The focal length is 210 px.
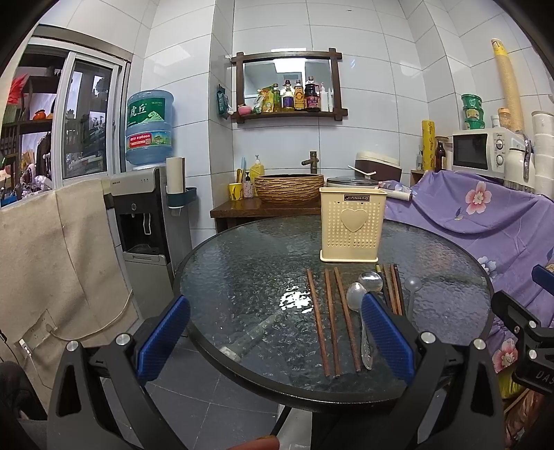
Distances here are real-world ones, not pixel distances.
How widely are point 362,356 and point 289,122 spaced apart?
1.426 meters

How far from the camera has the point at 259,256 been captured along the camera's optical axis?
0.511 m

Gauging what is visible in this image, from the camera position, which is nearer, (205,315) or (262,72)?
(205,315)

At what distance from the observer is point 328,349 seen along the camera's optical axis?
23.1cm

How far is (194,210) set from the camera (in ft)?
3.735

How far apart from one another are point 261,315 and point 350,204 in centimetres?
27.3

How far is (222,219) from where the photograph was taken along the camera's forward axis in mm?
1156

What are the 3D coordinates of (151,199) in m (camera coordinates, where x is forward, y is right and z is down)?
(0.838, -0.567, -0.155)

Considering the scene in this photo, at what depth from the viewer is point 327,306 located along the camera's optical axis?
316mm

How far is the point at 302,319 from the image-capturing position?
29.0 cm

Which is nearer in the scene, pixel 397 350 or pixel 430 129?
pixel 397 350

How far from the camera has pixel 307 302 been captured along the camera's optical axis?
0.330 meters

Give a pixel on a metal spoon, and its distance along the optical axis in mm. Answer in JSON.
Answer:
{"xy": [357, 298], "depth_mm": 301}

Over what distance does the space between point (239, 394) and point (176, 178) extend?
1058 millimetres

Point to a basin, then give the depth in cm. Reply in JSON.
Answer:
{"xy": [290, 189], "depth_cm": 102.3}

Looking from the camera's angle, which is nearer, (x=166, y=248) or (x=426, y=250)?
(x=426, y=250)

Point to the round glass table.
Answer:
[242,277]

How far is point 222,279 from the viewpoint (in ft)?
1.346

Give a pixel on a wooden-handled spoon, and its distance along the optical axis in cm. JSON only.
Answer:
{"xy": [371, 280], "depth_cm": 33.6}

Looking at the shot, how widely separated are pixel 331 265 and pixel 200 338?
0.306m

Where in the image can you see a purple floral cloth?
[485,215]

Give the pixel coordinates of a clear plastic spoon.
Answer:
(413, 286)

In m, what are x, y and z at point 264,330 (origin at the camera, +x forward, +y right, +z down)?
(0.272, -0.016, 0.134)
